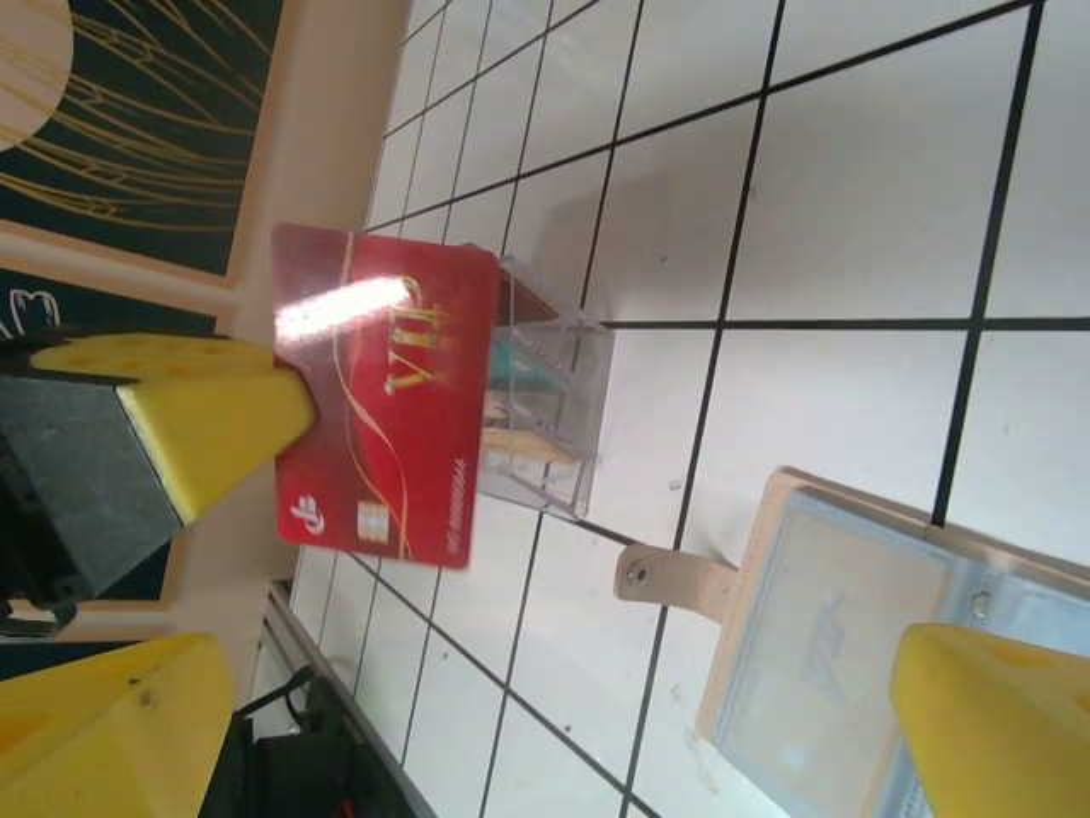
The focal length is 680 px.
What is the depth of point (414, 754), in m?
0.431
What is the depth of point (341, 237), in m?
0.156
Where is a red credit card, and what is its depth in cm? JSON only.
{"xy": [384, 319], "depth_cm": 16.0}
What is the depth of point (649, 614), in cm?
28.6
